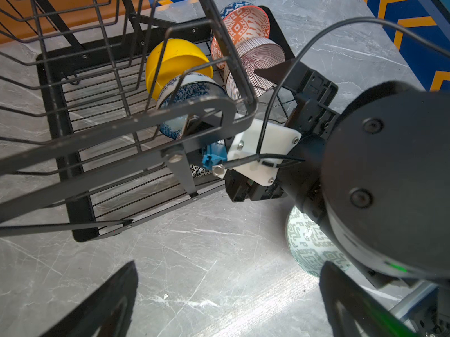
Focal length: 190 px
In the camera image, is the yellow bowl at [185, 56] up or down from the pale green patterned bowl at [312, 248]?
up
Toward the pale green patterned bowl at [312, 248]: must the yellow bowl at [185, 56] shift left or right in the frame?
right
